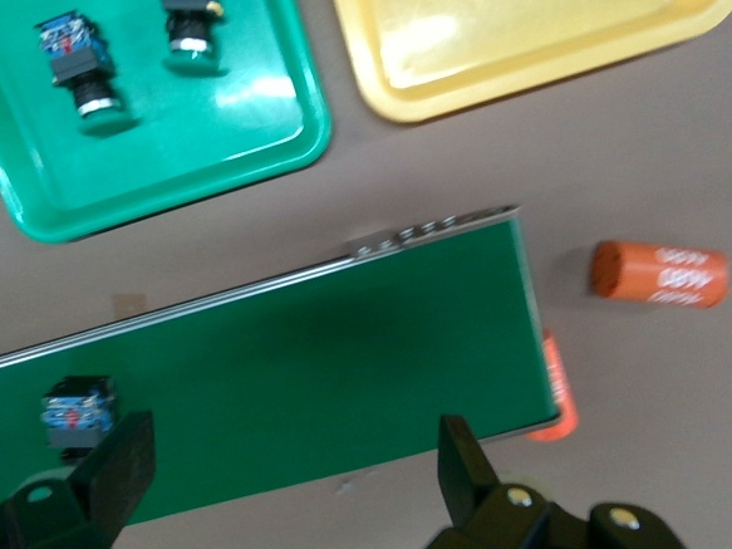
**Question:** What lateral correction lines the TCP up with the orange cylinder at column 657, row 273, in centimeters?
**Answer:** Should be 24.6 cm to the right.

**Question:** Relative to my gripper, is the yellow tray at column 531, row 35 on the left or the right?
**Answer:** The answer is right.

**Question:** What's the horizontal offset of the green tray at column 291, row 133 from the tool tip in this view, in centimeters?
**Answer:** Around 1.9 cm to the left.

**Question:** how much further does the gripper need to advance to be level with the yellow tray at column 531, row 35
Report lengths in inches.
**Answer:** About 8.2 in, forward only.

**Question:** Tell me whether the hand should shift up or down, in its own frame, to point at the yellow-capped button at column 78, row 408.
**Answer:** It's down.

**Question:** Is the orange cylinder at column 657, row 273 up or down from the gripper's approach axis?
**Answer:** Go up.

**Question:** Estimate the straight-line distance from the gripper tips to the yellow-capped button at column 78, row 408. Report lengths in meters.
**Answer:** Distance is 0.235 m.

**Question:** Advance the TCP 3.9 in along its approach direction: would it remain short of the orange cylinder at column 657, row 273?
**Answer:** yes

